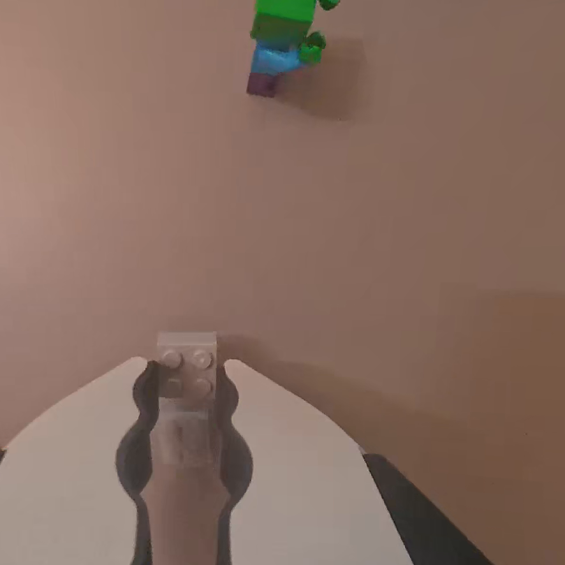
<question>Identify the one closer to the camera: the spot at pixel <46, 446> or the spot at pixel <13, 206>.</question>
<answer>the spot at pixel <46, 446></answer>
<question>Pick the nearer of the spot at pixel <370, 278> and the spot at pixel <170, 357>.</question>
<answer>the spot at pixel <170, 357></answer>
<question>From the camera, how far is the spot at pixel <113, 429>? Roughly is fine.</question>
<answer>9 centimeters</answer>
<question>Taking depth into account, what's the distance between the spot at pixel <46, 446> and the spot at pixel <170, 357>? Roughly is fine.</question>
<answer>5 centimeters</answer>
